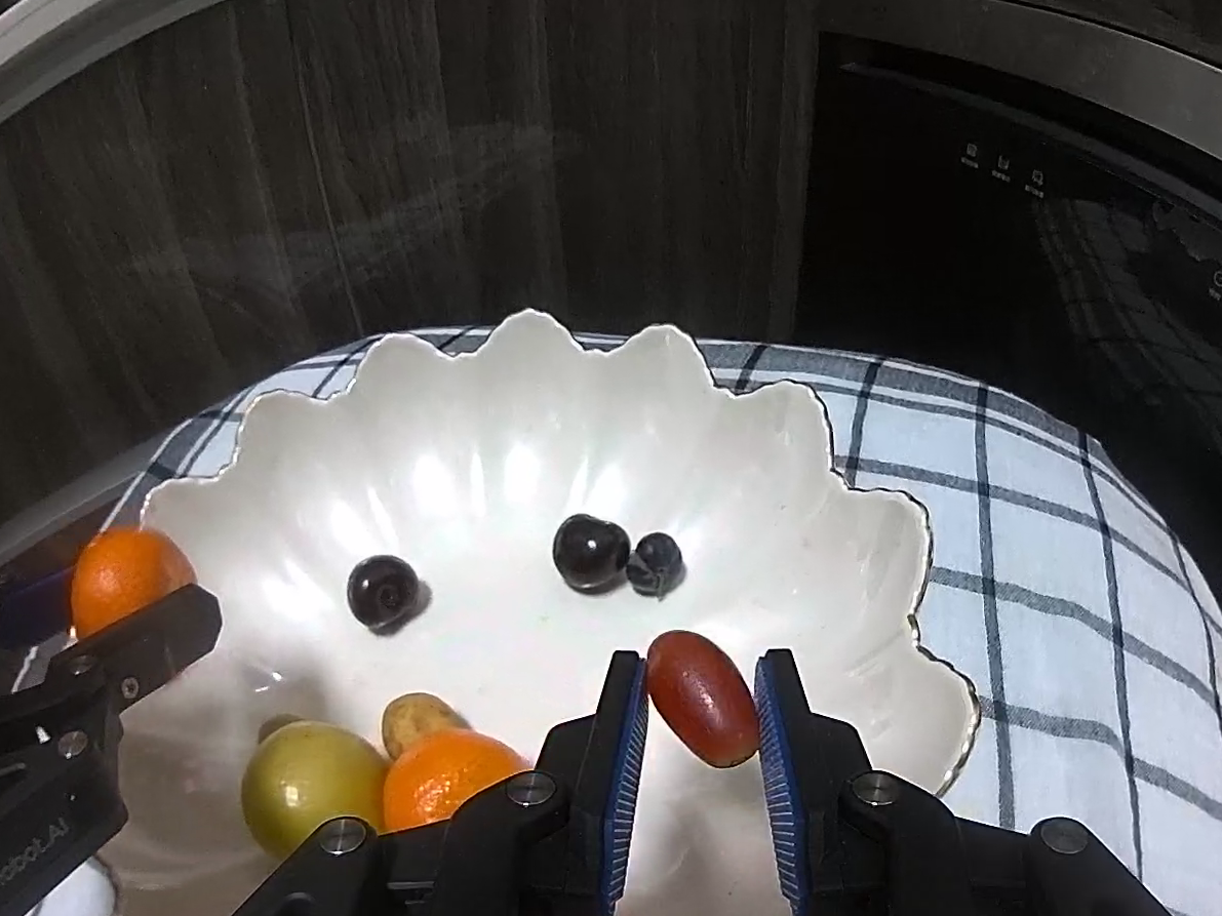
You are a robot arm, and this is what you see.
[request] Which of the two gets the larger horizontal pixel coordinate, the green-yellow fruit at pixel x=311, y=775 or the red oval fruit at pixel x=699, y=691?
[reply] the red oval fruit
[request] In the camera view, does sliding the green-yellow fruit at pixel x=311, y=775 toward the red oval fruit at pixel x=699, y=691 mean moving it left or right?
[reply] right
